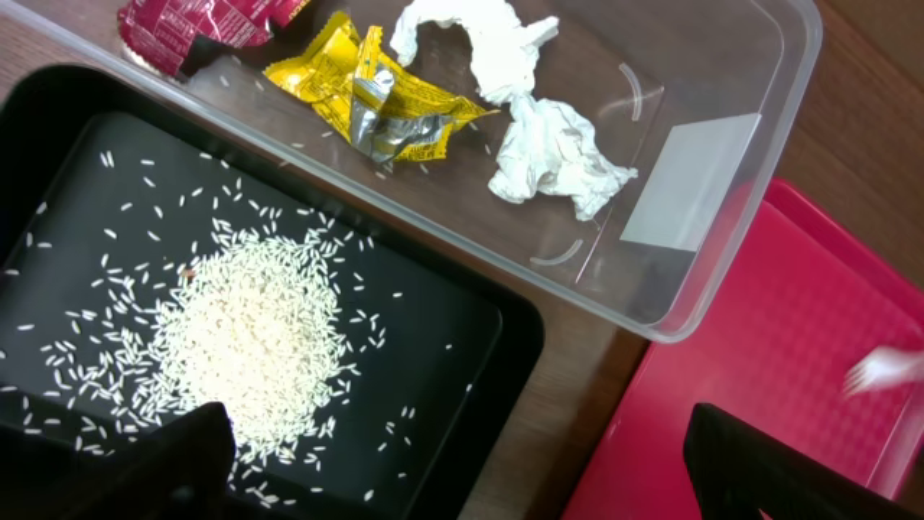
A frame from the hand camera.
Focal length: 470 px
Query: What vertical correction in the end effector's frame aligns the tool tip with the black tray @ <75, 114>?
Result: The up/down move of the end effector in its own frame that lines it up with the black tray @ <75, 114> is 3.8 centimeters up.
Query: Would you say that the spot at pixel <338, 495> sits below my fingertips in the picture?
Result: Yes.
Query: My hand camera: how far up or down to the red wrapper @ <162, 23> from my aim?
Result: Just 7.7 centimeters up.
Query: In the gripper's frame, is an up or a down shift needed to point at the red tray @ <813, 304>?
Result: In the gripper's own frame, the vertical direction toward the red tray @ <813, 304> is down.
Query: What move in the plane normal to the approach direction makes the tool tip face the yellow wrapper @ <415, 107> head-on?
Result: 2.5 centimeters left and 3.7 centimeters up in the tool frame.
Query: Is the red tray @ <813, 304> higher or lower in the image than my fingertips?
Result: The red tray @ <813, 304> is higher in the image.
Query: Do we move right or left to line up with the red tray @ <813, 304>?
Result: right
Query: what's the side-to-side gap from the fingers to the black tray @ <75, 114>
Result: From here, 18.3 centimeters left.
